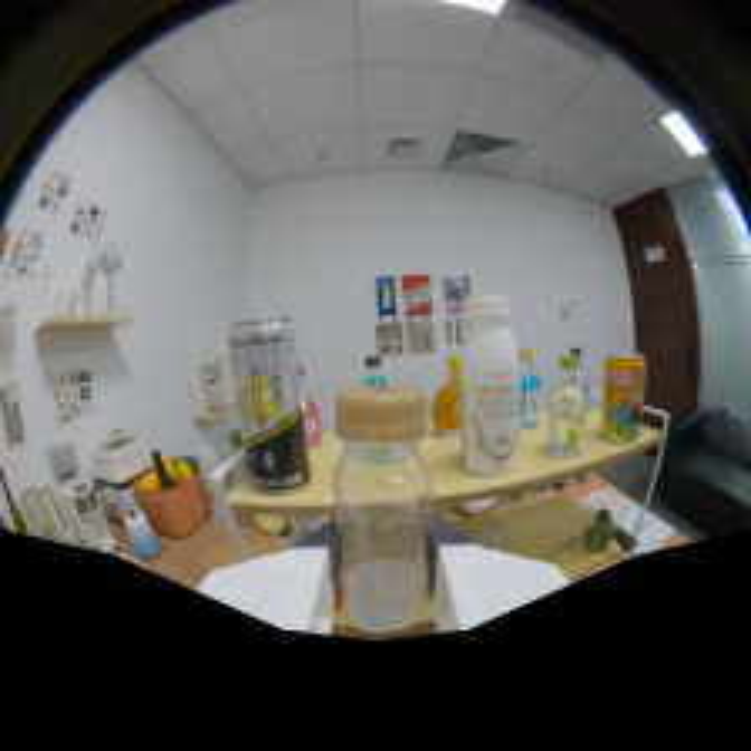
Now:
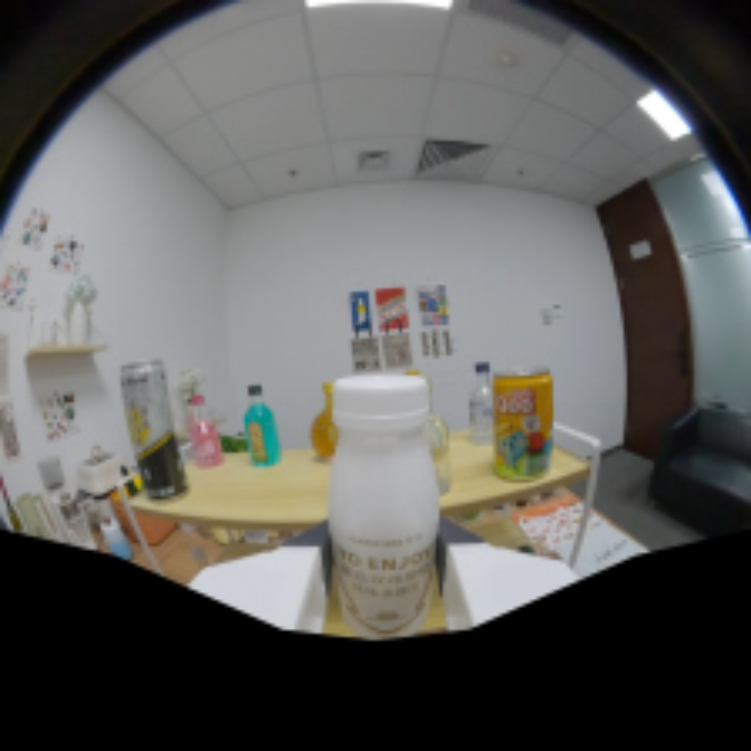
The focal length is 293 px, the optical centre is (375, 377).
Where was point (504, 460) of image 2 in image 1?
[616, 427]
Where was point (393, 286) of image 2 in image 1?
[420, 273]
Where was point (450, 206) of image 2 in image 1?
[476, 198]
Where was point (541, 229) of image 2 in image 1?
[562, 227]
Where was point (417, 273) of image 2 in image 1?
[443, 262]
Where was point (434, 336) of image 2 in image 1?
[457, 325]
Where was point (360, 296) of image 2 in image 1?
[386, 281]
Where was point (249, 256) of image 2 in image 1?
[273, 236]
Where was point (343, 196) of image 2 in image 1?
[370, 181]
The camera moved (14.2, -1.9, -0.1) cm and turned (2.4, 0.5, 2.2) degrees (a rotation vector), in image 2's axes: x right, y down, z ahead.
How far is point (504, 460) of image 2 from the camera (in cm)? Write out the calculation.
Match in image 1: (616, 427)
Lens distortion: too large to triangulate
Depth ≈ 22.5 cm
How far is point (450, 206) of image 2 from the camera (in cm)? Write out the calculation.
Match in image 1: (476, 198)
Lens distortion: too large to triangulate
Depth ≈ 200.2 cm
